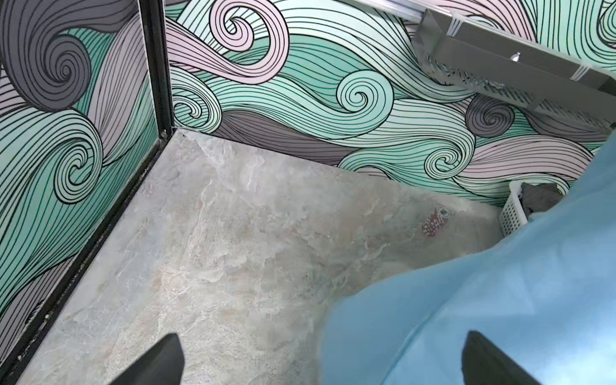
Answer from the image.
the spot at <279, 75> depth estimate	642 millimetres
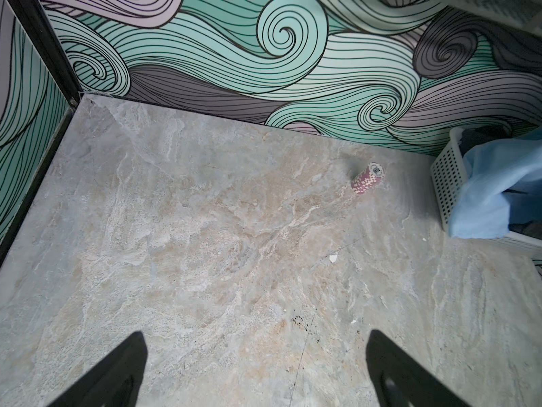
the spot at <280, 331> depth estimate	385 millimetres
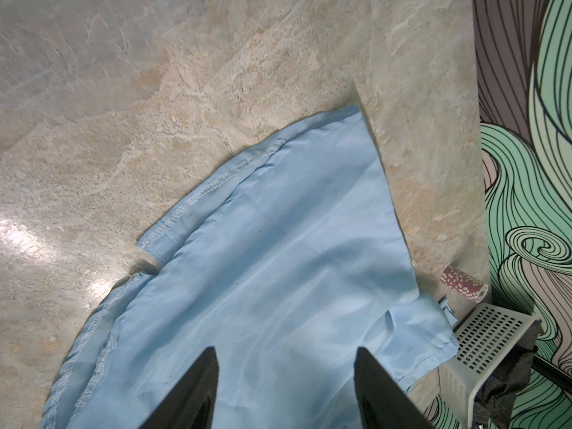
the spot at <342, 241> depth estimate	300 millimetres
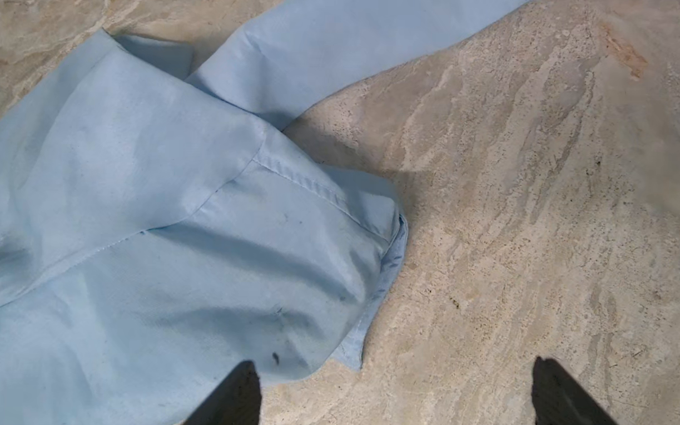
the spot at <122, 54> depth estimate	262 millimetres
